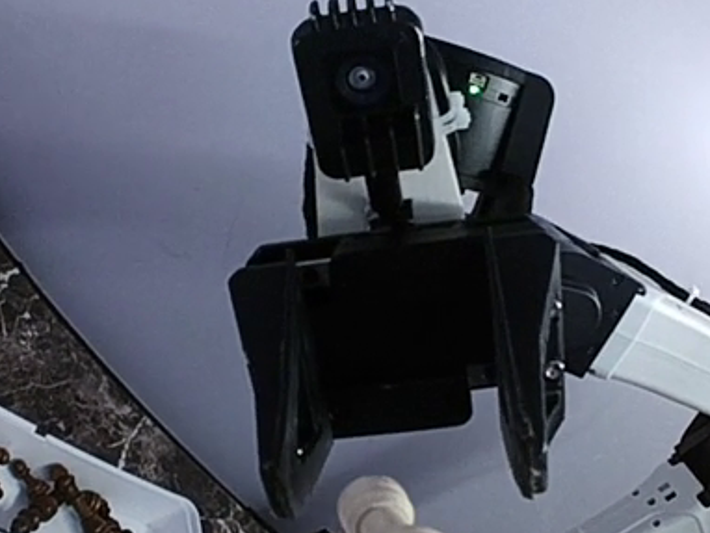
Input: hey which is further back, the spot at pixel (218,134) or the spot at pixel (270,379)
Output: The spot at pixel (218,134).
Input: What's the range from the camera to the spot at pixel (270,286)? Roughly is fine.
Output: ~186 millimeters.
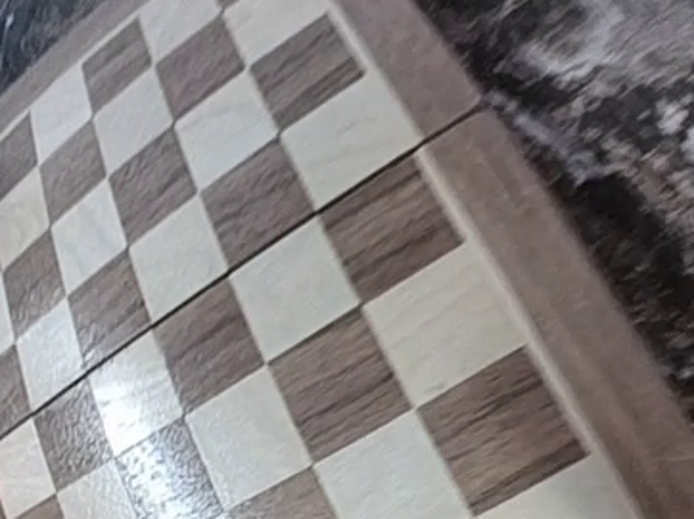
Input: hey which is further back, the spot at pixel (677,213) or the spot at pixel (89,290)
Output: The spot at pixel (89,290).
Input: What's the range from the camera to the spot at pixel (217,309)? Roughly is fine.
Output: ~184 millimeters.
